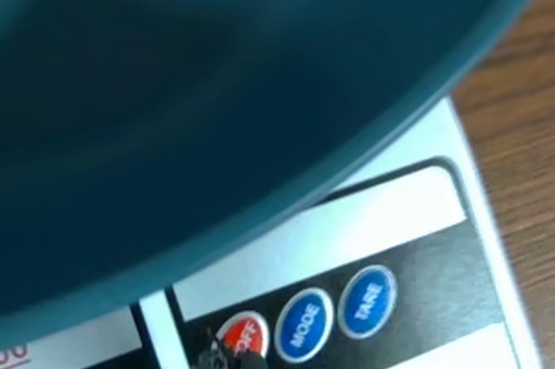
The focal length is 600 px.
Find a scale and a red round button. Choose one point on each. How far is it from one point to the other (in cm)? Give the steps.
Scale: pixel (369, 296), depth ≈ 12.6 cm
Red round button: pixel (243, 333), depth ≈ 12.2 cm
Gap in the image plane ≈ 2.8 cm
Depth gap = 12.6 - 12.2 = 0.4 cm
Total distance = √(gap in the image plane² + depth gap²) = √(2.8² + 0.4²) = 2.8 cm
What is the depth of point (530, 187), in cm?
15.5
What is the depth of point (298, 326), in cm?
12.4
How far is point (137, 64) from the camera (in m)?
0.11
